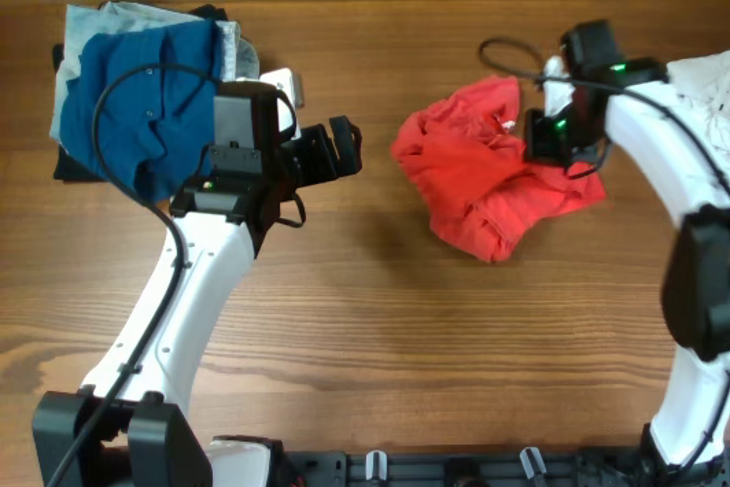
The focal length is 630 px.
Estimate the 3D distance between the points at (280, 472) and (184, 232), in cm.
31.7
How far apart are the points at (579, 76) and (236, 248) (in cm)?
43.7
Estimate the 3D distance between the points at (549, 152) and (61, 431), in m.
0.604
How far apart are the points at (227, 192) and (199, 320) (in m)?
0.128
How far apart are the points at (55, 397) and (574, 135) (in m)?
0.590
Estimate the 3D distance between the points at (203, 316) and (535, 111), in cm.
49.7
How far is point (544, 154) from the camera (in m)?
0.799
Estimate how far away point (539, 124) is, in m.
0.805
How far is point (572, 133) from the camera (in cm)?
76.0
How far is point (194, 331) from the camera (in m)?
0.472
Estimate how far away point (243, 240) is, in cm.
54.0
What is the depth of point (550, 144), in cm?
80.3
